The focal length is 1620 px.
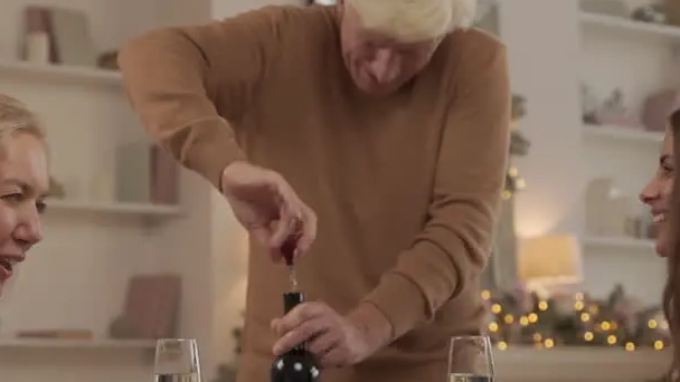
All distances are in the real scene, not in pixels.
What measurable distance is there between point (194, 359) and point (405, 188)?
956mm

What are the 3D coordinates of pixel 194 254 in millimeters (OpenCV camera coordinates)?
(-574, 248, 6335)

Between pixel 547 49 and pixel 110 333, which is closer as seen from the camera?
pixel 110 333

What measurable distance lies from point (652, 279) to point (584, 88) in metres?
1.12

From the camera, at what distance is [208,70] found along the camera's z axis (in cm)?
329

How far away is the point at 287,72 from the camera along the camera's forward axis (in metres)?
3.29

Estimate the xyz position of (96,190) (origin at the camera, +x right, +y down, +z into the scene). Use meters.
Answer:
(-0.94, 0.00, 6.21)

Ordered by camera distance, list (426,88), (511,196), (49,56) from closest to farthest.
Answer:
1. (426,88)
2. (49,56)
3. (511,196)

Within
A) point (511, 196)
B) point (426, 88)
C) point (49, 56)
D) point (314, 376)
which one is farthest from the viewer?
point (511, 196)

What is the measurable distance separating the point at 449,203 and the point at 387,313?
0.34m

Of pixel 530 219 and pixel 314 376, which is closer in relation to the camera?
pixel 314 376

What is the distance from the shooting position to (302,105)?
129 inches

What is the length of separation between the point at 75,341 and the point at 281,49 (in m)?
2.93

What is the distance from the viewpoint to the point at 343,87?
331cm

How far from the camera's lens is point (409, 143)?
10.7 feet

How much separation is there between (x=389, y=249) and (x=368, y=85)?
1.09ft

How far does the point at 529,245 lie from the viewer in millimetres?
7379

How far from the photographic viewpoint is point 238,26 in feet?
11.0

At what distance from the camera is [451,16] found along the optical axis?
311 cm

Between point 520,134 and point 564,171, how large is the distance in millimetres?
327

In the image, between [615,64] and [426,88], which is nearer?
[426,88]

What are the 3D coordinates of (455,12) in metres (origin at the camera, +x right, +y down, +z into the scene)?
(0.22, -0.34, 3.14)

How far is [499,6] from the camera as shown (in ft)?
24.7
